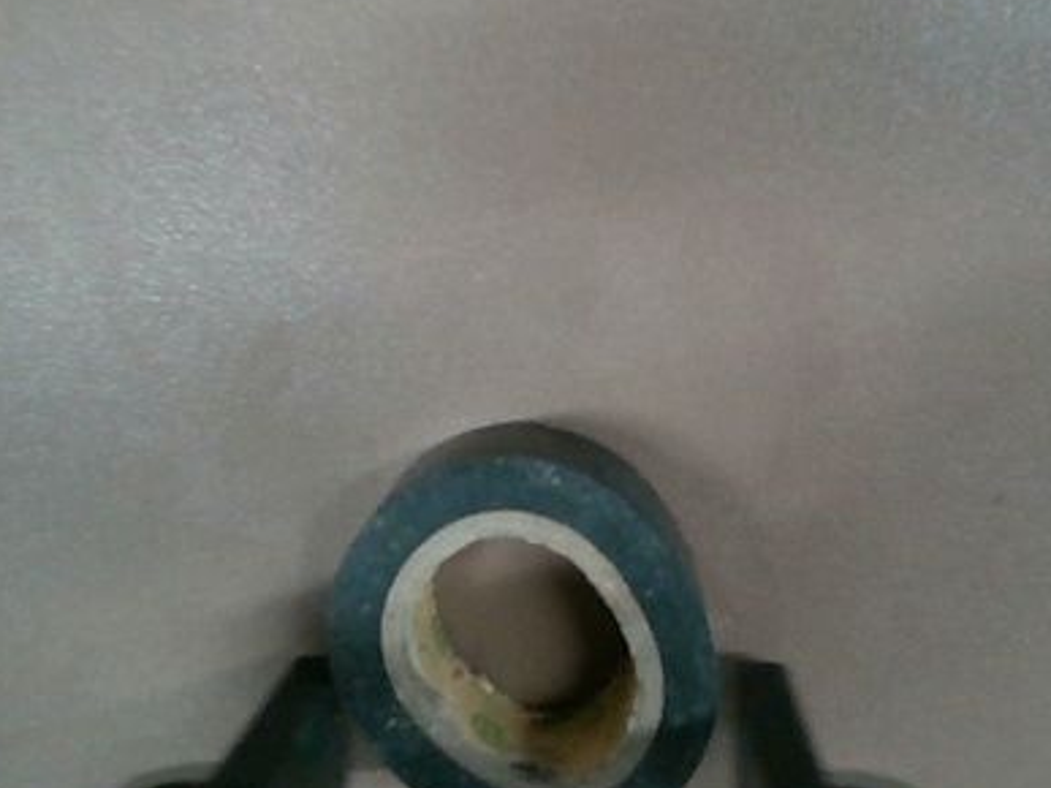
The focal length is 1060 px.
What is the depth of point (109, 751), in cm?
15.2
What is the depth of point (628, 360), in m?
0.142
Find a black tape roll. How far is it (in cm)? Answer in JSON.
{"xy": [568, 775], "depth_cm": 13.7}
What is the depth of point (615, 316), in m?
0.141
